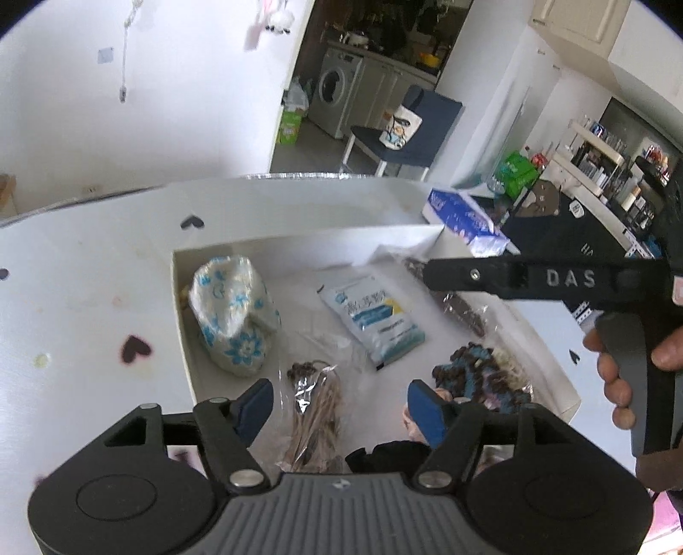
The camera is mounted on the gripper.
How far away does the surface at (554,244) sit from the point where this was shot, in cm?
It's 130.2 centimetres away.
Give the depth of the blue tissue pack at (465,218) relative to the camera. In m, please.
About 0.410 metres.
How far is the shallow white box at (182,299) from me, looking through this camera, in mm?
I'd say 218 millimetres.
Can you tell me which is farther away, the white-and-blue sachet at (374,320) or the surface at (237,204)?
The more distant is the surface at (237,204).
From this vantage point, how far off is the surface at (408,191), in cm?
Depth: 52.5 centimetres.
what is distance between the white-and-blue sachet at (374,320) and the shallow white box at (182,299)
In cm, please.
About 17.3 centimetres.
